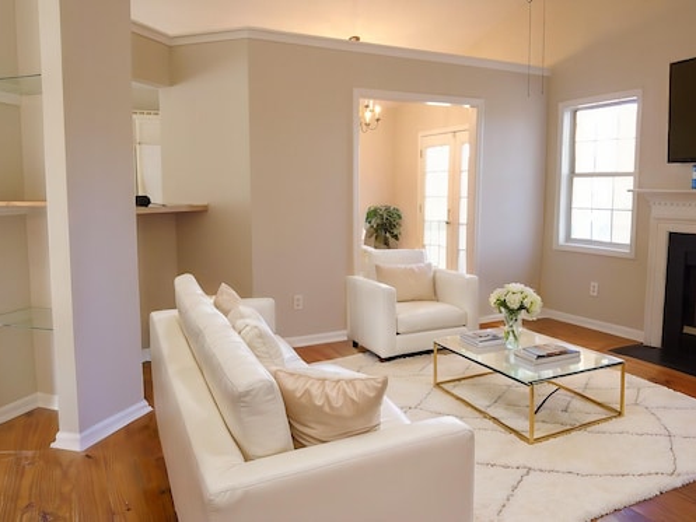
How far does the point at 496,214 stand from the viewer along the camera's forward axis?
5705 mm

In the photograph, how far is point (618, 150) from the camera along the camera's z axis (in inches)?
207

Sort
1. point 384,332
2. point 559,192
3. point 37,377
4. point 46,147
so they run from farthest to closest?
point 559,192 → point 384,332 → point 37,377 → point 46,147

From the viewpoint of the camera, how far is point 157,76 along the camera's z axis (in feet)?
14.8

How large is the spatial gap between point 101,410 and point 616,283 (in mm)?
4472

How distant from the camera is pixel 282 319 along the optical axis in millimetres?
4751

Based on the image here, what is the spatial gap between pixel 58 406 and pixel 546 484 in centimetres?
252

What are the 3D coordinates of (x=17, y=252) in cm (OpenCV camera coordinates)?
(-187, -5, 317)

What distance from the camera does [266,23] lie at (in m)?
5.68

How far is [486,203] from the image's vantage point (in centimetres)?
564

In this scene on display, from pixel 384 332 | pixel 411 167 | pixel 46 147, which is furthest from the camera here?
pixel 411 167

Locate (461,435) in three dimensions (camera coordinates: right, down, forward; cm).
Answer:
(36, 55, 175)

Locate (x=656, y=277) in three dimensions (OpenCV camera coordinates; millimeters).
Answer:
(2650, 144, 4769)

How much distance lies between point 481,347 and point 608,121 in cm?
315

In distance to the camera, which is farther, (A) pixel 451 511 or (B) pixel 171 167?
(B) pixel 171 167

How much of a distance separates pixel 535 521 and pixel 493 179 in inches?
155

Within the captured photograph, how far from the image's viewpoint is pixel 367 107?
6506 mm

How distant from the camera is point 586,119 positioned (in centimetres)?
556

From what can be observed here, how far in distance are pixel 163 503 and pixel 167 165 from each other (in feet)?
10.3

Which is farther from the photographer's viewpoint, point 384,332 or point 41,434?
point 384,332

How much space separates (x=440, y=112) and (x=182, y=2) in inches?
129

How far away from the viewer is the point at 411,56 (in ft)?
16.6

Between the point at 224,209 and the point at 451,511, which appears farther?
the point at 224,209
